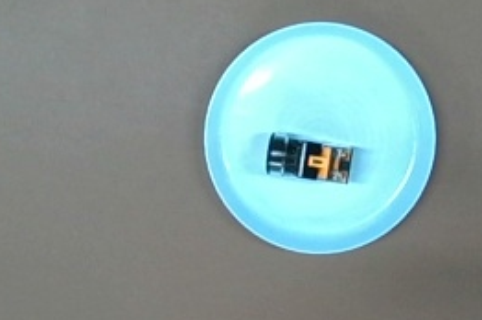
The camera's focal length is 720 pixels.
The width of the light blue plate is 18.5 cm.
